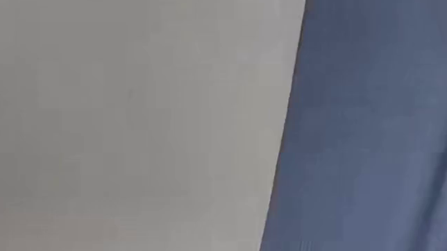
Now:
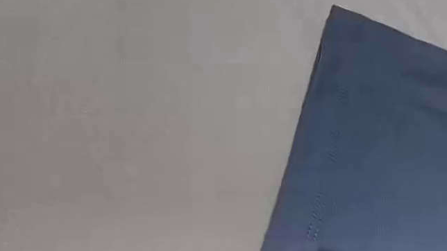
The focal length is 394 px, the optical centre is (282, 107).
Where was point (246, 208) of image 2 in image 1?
out of view
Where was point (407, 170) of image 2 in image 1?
out of view
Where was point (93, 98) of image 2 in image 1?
out of view
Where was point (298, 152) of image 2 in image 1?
out of view
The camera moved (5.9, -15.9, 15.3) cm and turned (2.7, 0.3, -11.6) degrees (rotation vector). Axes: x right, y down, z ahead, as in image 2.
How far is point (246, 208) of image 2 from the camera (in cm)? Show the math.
In image 1: out of view, so can't triangulate
Estimated depth ≈ 15.6 cm
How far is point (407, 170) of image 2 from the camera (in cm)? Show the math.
In image 1: out of view, so can't triangulate
Estimated depth ≈ 17.8 cm
